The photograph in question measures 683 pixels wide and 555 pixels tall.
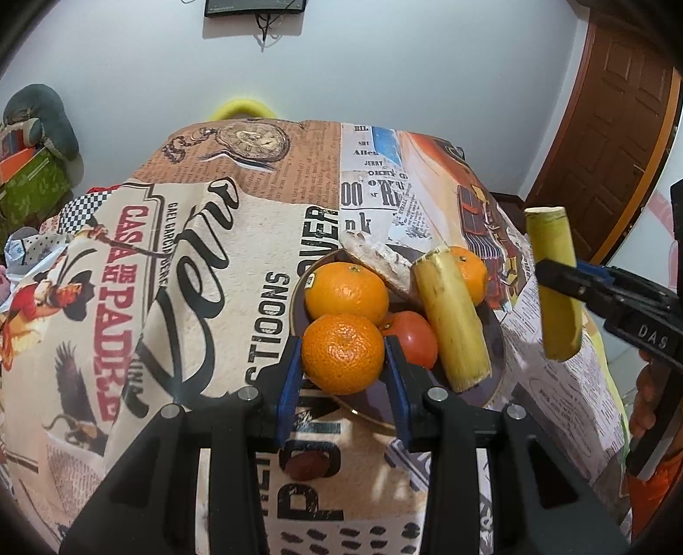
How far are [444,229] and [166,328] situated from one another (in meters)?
0.33

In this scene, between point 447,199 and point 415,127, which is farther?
point 415,127

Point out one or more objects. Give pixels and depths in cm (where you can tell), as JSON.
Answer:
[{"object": "wooden door", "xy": [614, 139]}, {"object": "newspaper-print cloth", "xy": [191, 256], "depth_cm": 21.5}, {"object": "dark plate", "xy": [493, 338], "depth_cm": 21.7}, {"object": "red tomato", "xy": [410, 337], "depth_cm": 17.0}]

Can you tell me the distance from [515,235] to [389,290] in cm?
32.3

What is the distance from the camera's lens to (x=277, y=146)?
40.1cm

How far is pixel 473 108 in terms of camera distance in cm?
118.4

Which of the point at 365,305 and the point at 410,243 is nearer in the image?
the point at 365,305

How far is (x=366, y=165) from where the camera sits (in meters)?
0.41

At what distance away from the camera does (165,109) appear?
0.80 meters

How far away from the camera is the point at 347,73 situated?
938 mm

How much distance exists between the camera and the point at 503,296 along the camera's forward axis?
0.906ft

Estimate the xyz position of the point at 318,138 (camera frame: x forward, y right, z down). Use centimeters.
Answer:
(44.6, -4.3, -25.7)

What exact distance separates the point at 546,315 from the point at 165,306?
0.916 ft

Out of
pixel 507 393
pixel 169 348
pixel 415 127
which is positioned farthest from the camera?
pixel 415 127

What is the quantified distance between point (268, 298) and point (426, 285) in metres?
0.13

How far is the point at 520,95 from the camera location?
3.696 feet

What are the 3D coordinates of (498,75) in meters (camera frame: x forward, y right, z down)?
(1.016, 0.911, -1.179)

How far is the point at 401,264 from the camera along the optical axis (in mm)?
208
